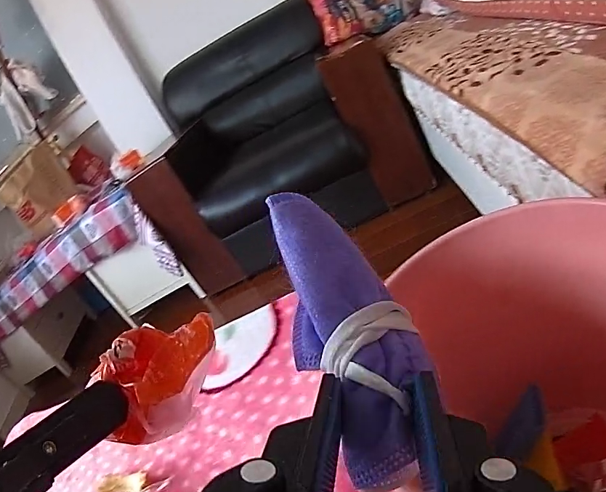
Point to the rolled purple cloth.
(344, 306)
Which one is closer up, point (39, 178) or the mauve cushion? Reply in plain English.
I can't spot any mauve cushion.
